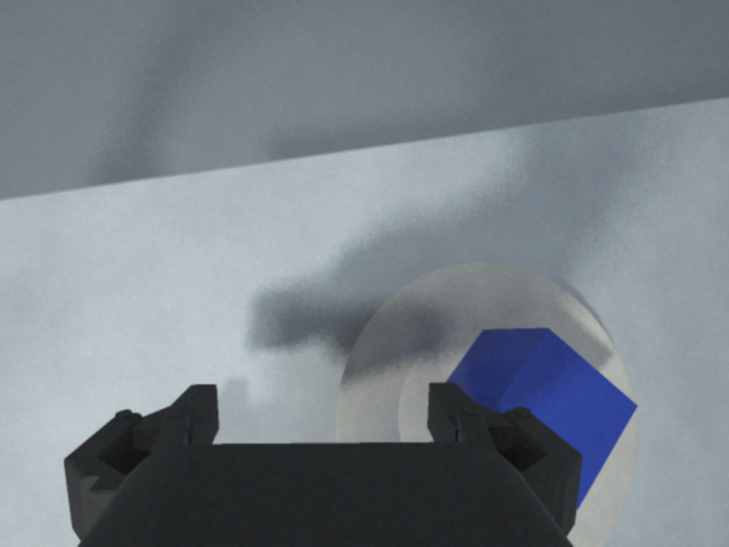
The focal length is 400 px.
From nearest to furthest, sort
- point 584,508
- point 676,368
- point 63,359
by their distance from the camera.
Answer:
point 63,359
point 584,508
point 676,368

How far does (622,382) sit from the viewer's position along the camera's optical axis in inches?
8.78

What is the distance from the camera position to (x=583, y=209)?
0.256m

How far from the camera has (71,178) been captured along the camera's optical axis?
0.950 m

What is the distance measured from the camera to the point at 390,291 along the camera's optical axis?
8.56 inches

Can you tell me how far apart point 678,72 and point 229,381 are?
189.1 centimetres

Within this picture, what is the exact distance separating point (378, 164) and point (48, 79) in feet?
3.970

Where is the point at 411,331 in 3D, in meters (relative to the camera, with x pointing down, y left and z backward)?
(0.029, -0.023, -0.206)

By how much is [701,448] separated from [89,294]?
34.2 cm

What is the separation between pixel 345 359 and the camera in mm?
206

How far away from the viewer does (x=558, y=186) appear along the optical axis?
254 millimetres

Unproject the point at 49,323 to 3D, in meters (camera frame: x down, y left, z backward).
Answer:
(0.023, 0.148, -0.173)

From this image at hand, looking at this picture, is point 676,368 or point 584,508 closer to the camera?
point 584,508

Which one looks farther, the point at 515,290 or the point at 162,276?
the point at 515,290

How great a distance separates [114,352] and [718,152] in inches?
15.12

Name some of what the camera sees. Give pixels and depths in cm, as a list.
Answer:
- cube (548, 391): 17.0 cm

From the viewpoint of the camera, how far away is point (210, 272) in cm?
19.5

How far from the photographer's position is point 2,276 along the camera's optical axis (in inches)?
6.71
